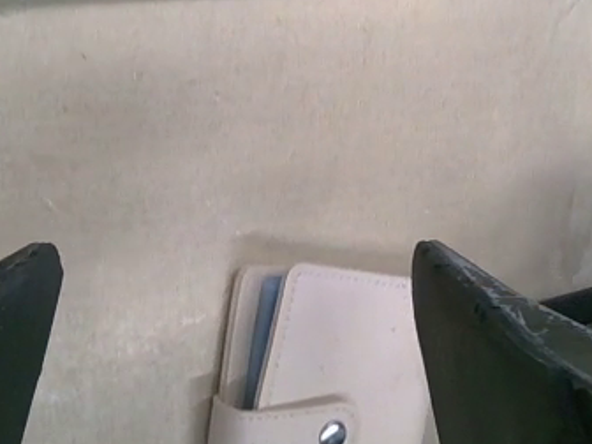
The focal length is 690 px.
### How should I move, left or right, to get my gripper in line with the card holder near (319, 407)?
Right.

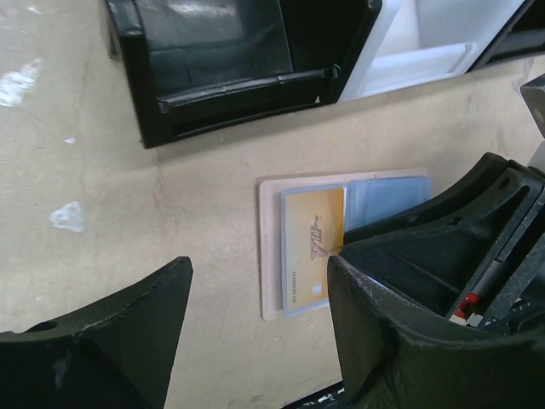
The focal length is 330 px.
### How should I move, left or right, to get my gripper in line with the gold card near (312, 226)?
Right.

